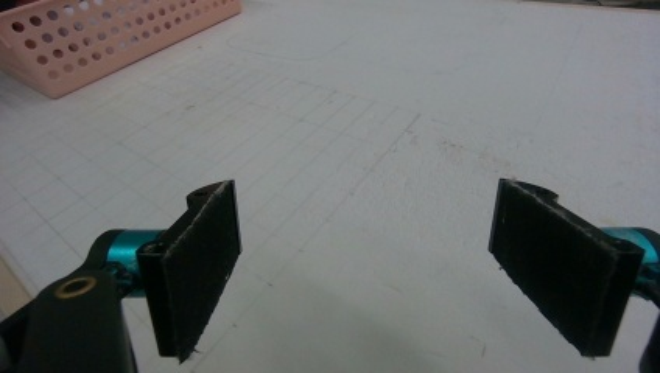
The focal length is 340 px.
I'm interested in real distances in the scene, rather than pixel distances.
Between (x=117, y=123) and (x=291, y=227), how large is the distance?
0.699 feet

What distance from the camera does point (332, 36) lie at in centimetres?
37.9

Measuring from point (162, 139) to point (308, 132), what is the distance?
12.0cm

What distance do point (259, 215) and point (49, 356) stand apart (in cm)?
15.3

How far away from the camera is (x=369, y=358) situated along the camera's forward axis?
0.137 metres

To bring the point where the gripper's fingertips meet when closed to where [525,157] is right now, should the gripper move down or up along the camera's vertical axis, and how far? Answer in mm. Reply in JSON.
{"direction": "up", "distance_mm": 27}

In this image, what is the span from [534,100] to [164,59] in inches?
14.95

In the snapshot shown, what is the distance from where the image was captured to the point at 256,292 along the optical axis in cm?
16.4

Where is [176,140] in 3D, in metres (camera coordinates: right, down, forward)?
(-0.120, -0.037, 0.266)

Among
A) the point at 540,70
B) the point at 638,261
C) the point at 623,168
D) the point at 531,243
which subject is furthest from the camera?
the point at 540,70

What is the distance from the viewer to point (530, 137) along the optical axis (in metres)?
0.221

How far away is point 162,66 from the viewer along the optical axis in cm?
37.7

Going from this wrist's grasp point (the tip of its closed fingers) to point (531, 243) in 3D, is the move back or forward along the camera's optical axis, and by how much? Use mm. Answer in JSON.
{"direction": "back", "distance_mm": 29}

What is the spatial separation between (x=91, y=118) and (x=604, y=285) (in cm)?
37.5

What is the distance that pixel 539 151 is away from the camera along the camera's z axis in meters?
0.210

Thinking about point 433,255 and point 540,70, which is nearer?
point 433,255

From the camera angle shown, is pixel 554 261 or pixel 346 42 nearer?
pixel 554 261

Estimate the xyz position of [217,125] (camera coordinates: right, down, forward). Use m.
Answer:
(-0.091, -0.051, 0.275)

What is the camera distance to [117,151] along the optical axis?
266 mm

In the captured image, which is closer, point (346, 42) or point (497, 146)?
point (497, 146)

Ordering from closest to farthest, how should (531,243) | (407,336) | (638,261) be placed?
(638,261) < (531,243) < (407,336)

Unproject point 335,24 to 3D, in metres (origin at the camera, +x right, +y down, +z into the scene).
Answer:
(0.008, -0.197, 0.406)

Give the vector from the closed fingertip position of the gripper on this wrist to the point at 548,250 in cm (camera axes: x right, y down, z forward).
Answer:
(4.1, 0.6, -3.5)

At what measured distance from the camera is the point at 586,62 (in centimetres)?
27.8

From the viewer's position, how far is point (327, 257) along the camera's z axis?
174mm

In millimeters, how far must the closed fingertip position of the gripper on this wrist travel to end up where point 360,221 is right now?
77

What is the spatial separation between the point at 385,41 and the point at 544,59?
14.8 centimetres
